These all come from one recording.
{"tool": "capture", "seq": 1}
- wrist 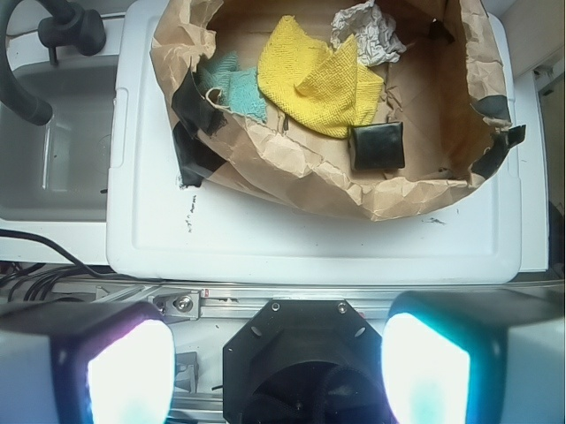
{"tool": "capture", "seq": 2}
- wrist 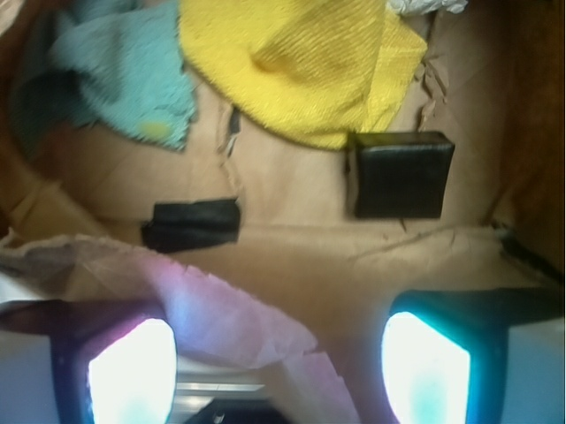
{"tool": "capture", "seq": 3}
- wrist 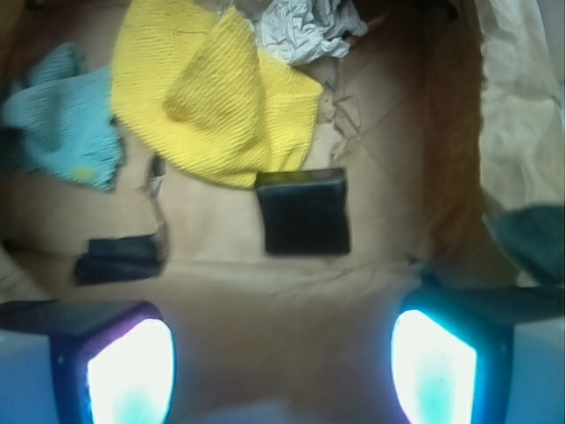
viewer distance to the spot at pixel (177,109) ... 14.1 centimeters
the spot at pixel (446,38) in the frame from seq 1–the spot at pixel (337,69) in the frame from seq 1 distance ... 13.0 centimeters
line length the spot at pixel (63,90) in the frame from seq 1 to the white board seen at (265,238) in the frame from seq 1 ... 26.3 centimeters
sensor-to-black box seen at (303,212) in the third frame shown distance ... 14.4 centimeters
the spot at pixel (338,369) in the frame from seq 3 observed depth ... 17.1 centimeters
